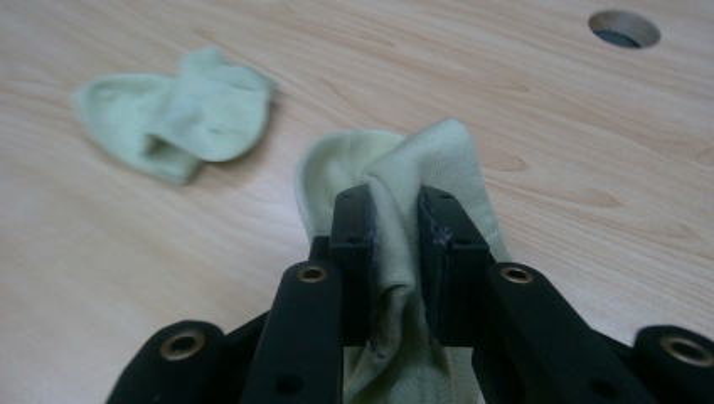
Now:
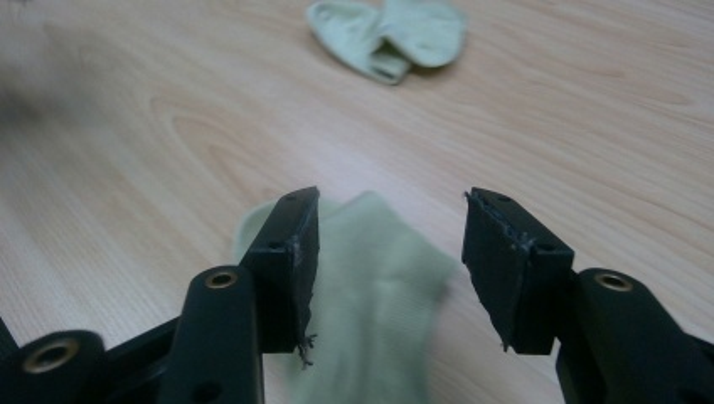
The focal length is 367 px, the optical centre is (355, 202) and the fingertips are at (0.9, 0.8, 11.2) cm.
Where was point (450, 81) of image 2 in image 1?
[255, 169]
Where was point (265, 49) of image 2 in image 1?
[30, 147]
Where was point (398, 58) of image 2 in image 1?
[180, 154]
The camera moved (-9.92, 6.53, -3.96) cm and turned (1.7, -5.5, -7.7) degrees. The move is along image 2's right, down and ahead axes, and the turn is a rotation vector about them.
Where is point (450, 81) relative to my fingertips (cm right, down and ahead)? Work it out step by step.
Same point in image 1: (255, 169)
Lens distortion: small
Without the rotation = (255, 169) rotated by (-1.7, 5.5, 7.7) degrees = (297, 170)
Shift in x = 297 - 450 = -153 px
Pixels from centre = 297 - 355 = -58 px
Depth = (focal length × move right - pixels from centre × move ahead) / shift = (367 × (-9.92) - (-58) × (-3.96)) / (-153) = (-3640.64 - 229.68) / (-153) = -3870.32 / (-153) = 25.3 cm
Right of the camera = (x - centre x) × depth / focal length = (450 - 355) × 25.3 / 367 = 6.5 cm
Down from the camera = (y - centre y) × depth / focal length = (81 - 202) × 25.3 / 367 = -8.3 cm
Offset = (right, down, depth) - fingertips = (6.5, -8.3, 25.3) - (0.9, 0.8, 11.2) = (5.6, -9.1, 14.1) cm
Would closing now pinch that exact spot? no
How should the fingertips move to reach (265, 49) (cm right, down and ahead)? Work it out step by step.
Same point in image 1: (30, 147)
Lens distortion: small
Without the rotation = (30, 147) rotated by (-1.7, 5.5, 7.7) degrees = (98, 124)
Shift in x = 98 - 265 = -167 px
Pixels from centre = 98 - 355 = -257 px
Depth = (focal length × move right - pixels from centre × move ahead) / shift = (367 × (-9.92) - (-257) × (-3.96)) / (-167) = (-3640.64 - 1017.72) / (-167) = -4658.36 / (-167) = 27.9 cm
Right of the camera ≈ -6.9 cm
Down from the camera ≈ -11.8 cm
Offset = (right, down, depth) - fingertips = (-6.9, -11.8, 27.9) - (0.9, 0.8, 11.2) = (-7.8, -12.6, 16.7) cm
Would closing now pinch that exact spot? no
